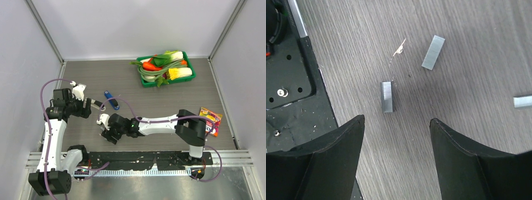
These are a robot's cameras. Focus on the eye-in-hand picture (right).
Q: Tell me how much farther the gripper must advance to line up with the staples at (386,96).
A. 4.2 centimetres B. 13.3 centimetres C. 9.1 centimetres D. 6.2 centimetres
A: A
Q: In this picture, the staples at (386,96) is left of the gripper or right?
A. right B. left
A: B
